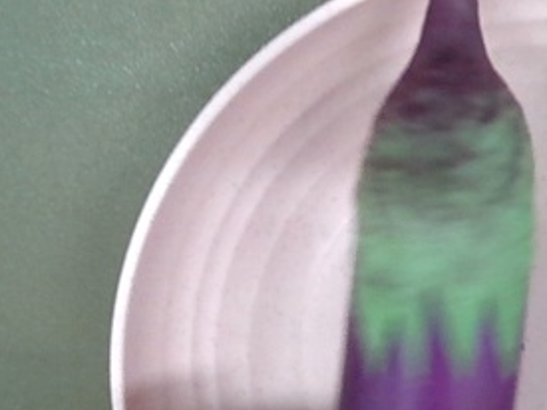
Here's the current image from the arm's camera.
**Question:** quick check: pixel column 217, row 401 or pixel column 456, row 22 closer to cam? Answer in a sentence.
**Answer:** Between pixel column 217, row 401 and pixel column 456, row 22, the one that comes first in depth is pixel column 456, row 22.

**Question:** What's the spatial distance between pixel column 540, row 28 and pixel column 454, row 202? Answer in a sentence.
**Answer:** The Euclidean distance from pixel column 540, row 28 to pixel column 454, row 202 measures 5.6 cm.

**Question:** What's the length of the vector from pixel column 456, row 22 to pixel column 380, row 196? Answer in a sentence.
**Answer:** Measured in 3D, the distance from pixel column 456, row 22 to pixel column 380, row 196 is 4.1 cm.

**Question:** Which one is closer up, pixel column 126, row 301 or pixel column 380, row 196? Answer in a sentence.
**Answer:** Comparing pixel column 126, row 301 with pixel column 380, row 196, the nearer to the camera is pixel column 380, row 196.

**Question:** Say how far pixel column 126, row 301 is from pixel column 329, row 112. Answer in a sentence.
**Answer:** In the real scene, pixel column 126, row 301 and pixel column 329, row 112 are separated by 6.2 cm, point to point.

